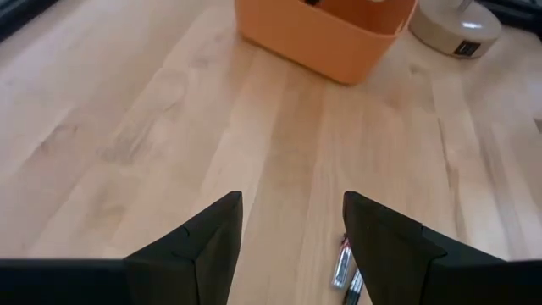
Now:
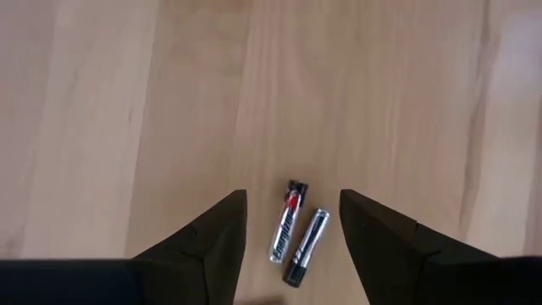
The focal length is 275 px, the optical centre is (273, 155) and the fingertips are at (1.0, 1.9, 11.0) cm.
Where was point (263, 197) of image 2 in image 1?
[326, 249]
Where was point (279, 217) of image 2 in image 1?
[338, 257]
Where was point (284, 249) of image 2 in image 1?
[344, 277]
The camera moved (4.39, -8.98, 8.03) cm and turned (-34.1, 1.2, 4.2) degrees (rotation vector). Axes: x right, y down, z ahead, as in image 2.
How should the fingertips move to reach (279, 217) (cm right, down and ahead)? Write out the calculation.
Match in image 1: (338, 257)
Lens distortion: small
With the camera's turn undone = (338, 257) rotated by (34.1, -1.2, -4.2) degrees = (331, 83)
Disparity in y = 83 − 217 = -134 px
Pixels from centre = 83 − 155 = -72 px
Depth = (focal length × move down − pixels from centre × move ahead) ÷ disparity = (275 × (-8.98) − (-72) × 8.03) ÷ (-134) = (-2469.5 − (-578.16)) ÷ (-134) = -1891.34 ÷ (-134) = 14.1 cm
Right of the camera = (x − centre x) × depth ÷ focal length = (279 − 273) × 14.1 ÷ 275 = 0.3 cm
Down from the camera = (y − centre y) × depth ÷ focal length = (217 − 155) × 14.1 ÷ 275 = 3.2 cm
From the fingertips = (right, down, depth) − fingertips = (0.3, 3.2, 14.1) − (1.0, 1.9, 11.0) = (-0.7, 1.3, 3.1) cm
Would closing now pinch that exact spot? no
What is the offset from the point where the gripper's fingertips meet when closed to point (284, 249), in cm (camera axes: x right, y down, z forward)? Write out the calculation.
Match in image 1: (344, 277)
Lens distortion: small
With the camera's turn undone = (344, 277) rotated by (34.1, -1.2, -4.2) degrees = (335, 101)
Disparity in y = 101 − 249 = -148 px
Pixels from centre = 101 − 155 = -54 px
Depth = (focal length × move down − pixels from centre × move ahead) ÷ disparity = (275 × (-8.98) − (-54) × 8.03) ÷ (-148) = (-2469.5 − (-433.62)) ÷ (-148) = -2035.88 ÷ (-148) = 13.8 cm
Right of the camera = (x − centre x) × depth ÷ focal length = (284 − 273) × 13.8 ÷ 275 = 0.6 cm
Down from the camera = (y − centre y) × depth ÷ focal length = (249 − 155) × 13.8 ÷ 275 = 4.7 cm
From the fingertips = (right, down, depth) − fingertips = (0.6, 4.7, 13.8) − (1.0, 1.9, 11.0) = (-0.4, 2.8, 2.8) cm
Would closing now pinch that exact spot? no
